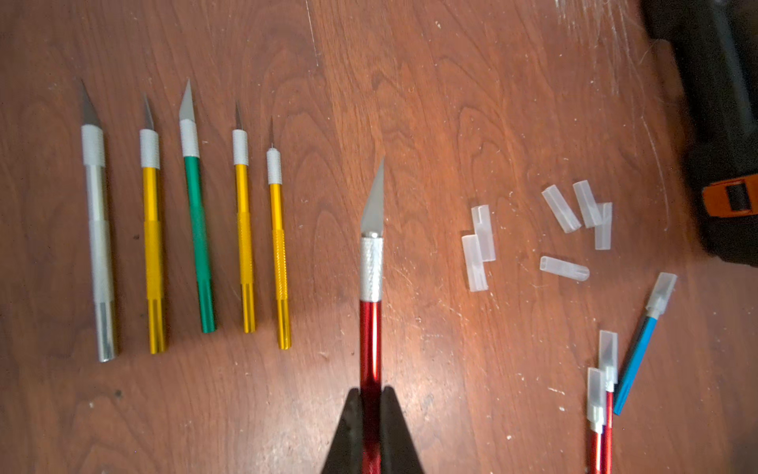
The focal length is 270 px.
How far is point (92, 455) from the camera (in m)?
0.14
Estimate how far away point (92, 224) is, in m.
0.14
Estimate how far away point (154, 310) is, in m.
0.15
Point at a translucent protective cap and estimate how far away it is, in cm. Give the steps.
Pixel: (667, 279)
Edge pixels: (651, 317), (670, 273)
Span in the image = sqrt((670 - 651)**2 + (317 - 273)**2) = 48 px
Real span ~ 4.9 cm
Depth = focal length * real span / span in the image = 270 * 4.9 / 48 = 27.6 cm
